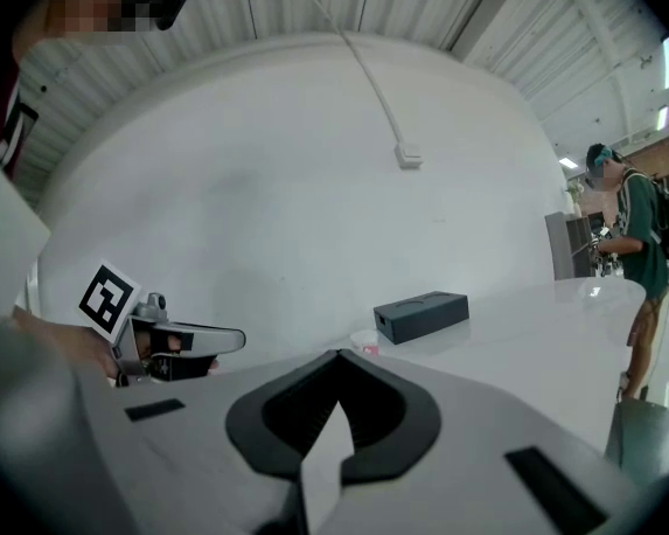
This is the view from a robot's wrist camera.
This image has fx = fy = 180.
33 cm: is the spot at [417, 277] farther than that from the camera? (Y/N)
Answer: Y.
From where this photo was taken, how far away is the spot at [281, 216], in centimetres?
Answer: Around 54.4 cm.
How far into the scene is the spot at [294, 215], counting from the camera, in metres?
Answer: Around 0.547 m.
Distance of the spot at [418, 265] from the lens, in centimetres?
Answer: Around 56.7 cm.
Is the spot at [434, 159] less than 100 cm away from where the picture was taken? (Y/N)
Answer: Y.
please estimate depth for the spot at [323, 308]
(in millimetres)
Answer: Around 537 mm.
